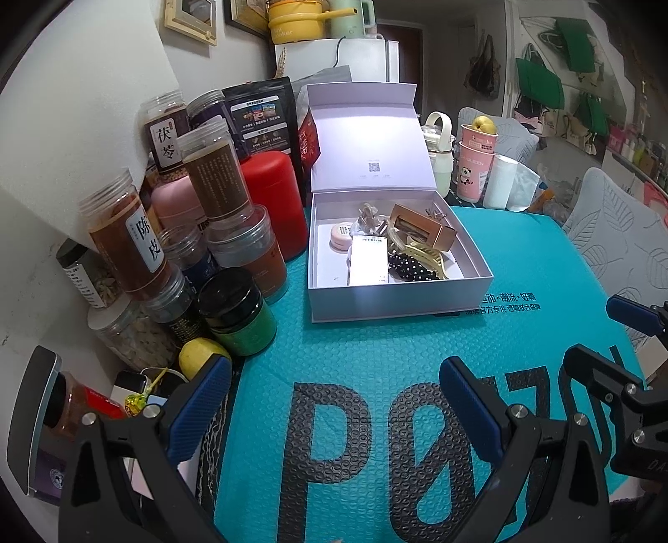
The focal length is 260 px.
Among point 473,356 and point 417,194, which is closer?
point 473,356

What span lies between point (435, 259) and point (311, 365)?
0.224 m

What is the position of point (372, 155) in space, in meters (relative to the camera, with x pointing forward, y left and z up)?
(0.421, -0.071, 0.230)

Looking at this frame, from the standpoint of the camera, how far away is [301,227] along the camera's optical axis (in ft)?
1.236

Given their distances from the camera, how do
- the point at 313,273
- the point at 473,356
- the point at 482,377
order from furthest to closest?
the point at 313,273
the point at 473,356
the point at 482,377

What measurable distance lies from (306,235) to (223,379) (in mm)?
315

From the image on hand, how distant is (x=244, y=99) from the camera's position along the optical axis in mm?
317

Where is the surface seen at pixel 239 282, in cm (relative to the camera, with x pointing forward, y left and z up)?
(25.3, 9.6, 0.0)

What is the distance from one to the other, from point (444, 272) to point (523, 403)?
0.215 m

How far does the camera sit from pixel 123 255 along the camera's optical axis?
16.5cm

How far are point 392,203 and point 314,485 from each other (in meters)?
0.429

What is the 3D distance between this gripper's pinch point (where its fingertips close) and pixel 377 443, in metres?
0.141

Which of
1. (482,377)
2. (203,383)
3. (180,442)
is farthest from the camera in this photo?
(482,377)

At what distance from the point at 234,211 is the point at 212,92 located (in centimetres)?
19.2

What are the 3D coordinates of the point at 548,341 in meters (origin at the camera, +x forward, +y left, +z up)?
(0.250, -0.293, -0.081)

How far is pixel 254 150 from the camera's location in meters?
0.364

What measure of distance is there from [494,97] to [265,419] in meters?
2.494

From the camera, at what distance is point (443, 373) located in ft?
0.347

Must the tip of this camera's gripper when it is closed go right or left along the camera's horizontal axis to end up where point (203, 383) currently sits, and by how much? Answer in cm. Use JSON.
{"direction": "left", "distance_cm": 5.0}

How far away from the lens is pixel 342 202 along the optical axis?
43.0 cm

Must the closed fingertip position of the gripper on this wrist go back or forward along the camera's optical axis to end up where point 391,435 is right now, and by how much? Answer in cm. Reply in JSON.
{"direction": "forward", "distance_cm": 7.6}

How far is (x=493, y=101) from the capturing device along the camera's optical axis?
1.430 m

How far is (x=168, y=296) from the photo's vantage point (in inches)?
8.46

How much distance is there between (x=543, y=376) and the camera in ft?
0.716

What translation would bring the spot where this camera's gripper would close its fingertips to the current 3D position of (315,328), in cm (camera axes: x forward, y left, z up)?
(17.0, 2.0, -2.0)

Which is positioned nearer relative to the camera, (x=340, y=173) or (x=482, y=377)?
(x=482, y=377)

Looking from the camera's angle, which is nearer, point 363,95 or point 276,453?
point 276,453
